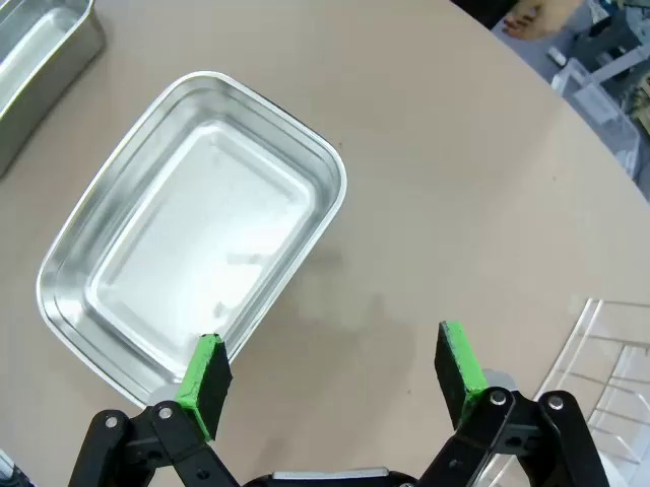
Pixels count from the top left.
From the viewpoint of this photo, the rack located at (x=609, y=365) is 0.283 m away.
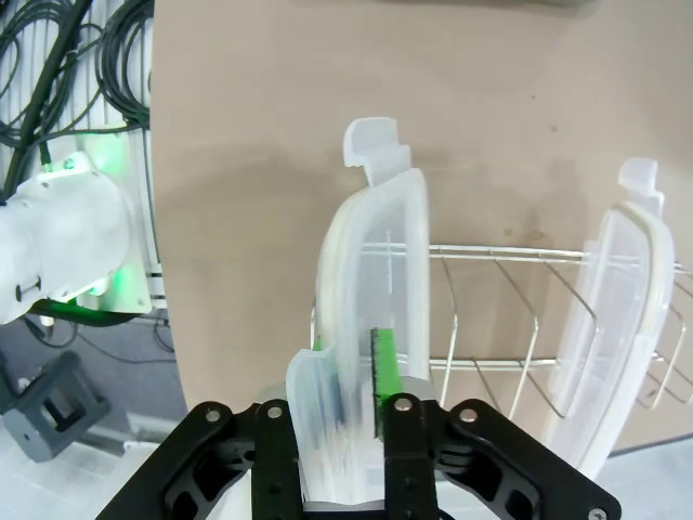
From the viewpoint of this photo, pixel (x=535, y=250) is 0.263 m away.
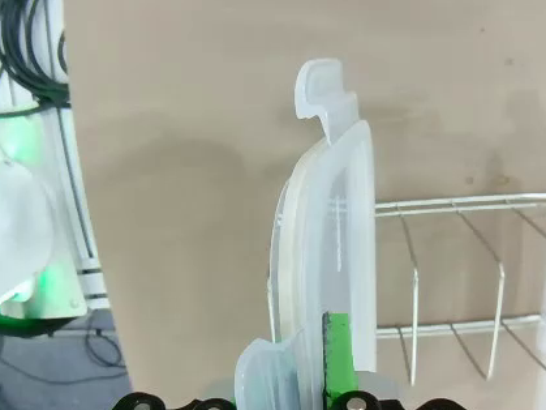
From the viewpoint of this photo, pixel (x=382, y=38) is 0.277 m away.
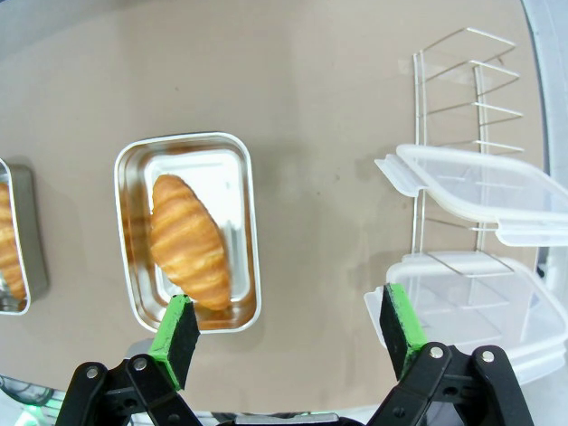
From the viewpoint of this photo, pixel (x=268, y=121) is 0.329 m away.
